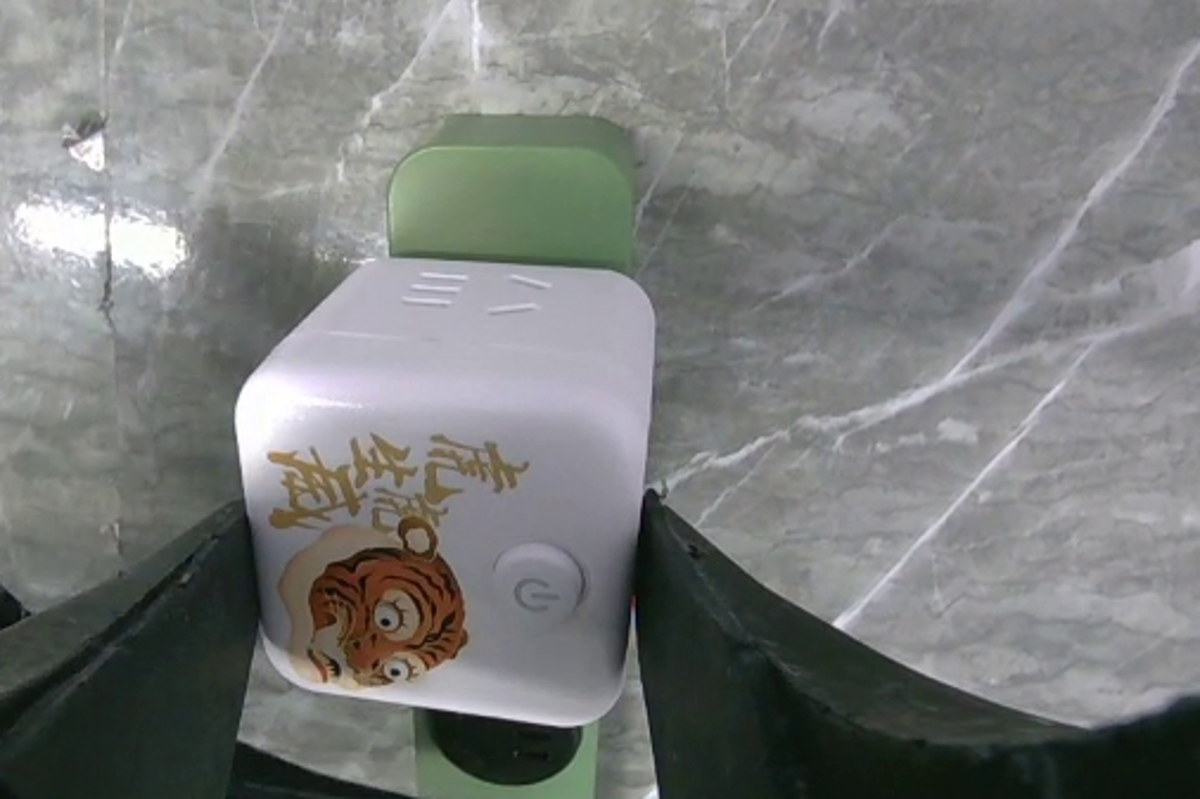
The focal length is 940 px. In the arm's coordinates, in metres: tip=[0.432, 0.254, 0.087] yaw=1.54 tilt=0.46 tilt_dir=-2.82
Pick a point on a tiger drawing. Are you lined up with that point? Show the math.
Tiger drawing: at (383, 603)
Going straight down, the gripper lands at: (444, 523)
Error right in the image ~ -0.005 m
Error up in the image ~ -0.003 m
Image right, in the arm's axes = (cos(yaw), sin(yaw)) = (cos(1.54), sin(1.54)) = (0.031, 1.000)
Image up, in the arm's axes = (-sin(yaw), cos(yaw)) = (-1.000, 0.031)
Move = error right * image right + error up * image up = -0.005 * (0.031, 1.000) + (-0.003) * (-1.000, 0.031) = (0.003, -0.005) m
Target = tip + move = (0.432, 0.254) + (0.003, -0.005) = (0.435, 0.249) m
Distance to move = sqrt(0.003**2 + (-0.005)**2) = 0.006 m
Lined up (within 0.02 m)? 0.006 < 0.02, so yes
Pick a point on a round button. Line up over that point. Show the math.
Round button: at (541, 584)
Going straight down, the gripper lands at: (444, 523)
Error right in the image ~ 0.018 m
Error up in the image ~ 0.003 m
Image right, in the arm's axes = (cos(yaw), sin(yaw)) = (cos(1.54), sin(1.54)) = (0.031, 1.000)
Image up, in the arm's axes = (-sin(yaw), cos(yaw)) = (-1.000, 0.031)
Move = error right * image right + error up * image up = 0.018 * (0.031, 1.000) + 0.003 * (-1.000, 0.031) = (-0.002, 0.018) m
Target = tip + move = (0.432, 0.254) + (-0.002, 0.018) = (0.430, 0.272) m
Distance to move = sqrt((-0.002)**2 + 0.018**2) = 0.018 m
Lined up to begin with (within 0.02 m)? 0.018 < 0.02, so yes
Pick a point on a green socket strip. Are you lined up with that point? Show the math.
Green socket strip: at (503, 188)
Going straight down, the gripper lands at: (444, 523)
Error right in the image ~ 0.003 m
Error up in the image ~ 0.043 m
Image right, in the arm's axes = (cos(yaw), sin(yaw)) = (cos(1.54), sin(1.54)) = (0.031, 1.000)
Image up, in the arm's axes = (-sin(yaw), cos(yaw)) = (-1.000, 0.031)
Move = error right * image right + error up * image up = 0.003 * (0.031, 1.000) + 0.043 * (-1.000, 0.031) = (-0.043, 0.004) m
Target = tip + move = (0.432, 0.254) + (-0.043, 0.004) = (0.389, 0.258) m
Distance to move = sqrt((-0.043)**2 + 0.004**2) = 0.043 m
Lined up (within 0.02 m)? 0.043 >= 0.02, so no
